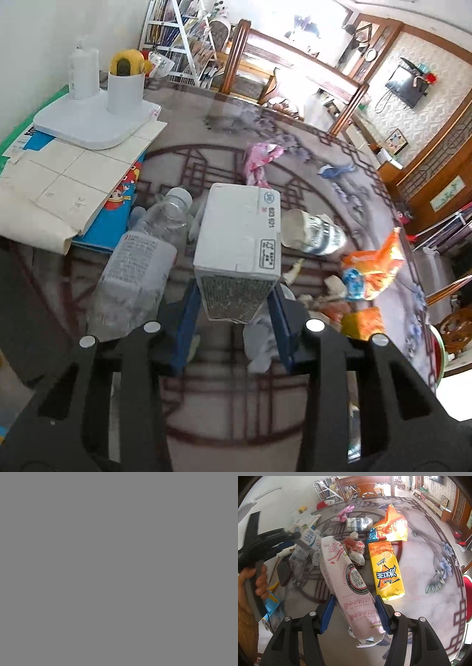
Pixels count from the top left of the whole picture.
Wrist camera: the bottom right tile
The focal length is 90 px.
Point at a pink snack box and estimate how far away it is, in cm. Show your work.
Location: (346, 584)
Edge pixels: (336, 597), (365, 584)
Size in the image = sqrt((365 - 336)^2 + (597 - 584)^2) = 32 px
Real size: about 4.0 cm
Distance = focal length * real size / size in the image = 90 * 4.0 / 32 = 11.2 cm
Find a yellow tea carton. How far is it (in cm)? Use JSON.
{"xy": [386, 569], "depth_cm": 17.1}
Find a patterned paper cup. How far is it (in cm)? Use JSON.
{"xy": [359, 523], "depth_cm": 25.3}
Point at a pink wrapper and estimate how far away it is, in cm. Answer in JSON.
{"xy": [344, 512], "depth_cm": 33.5}
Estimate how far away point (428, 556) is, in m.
0.19
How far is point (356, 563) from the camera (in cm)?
20.9
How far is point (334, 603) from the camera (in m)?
0.11
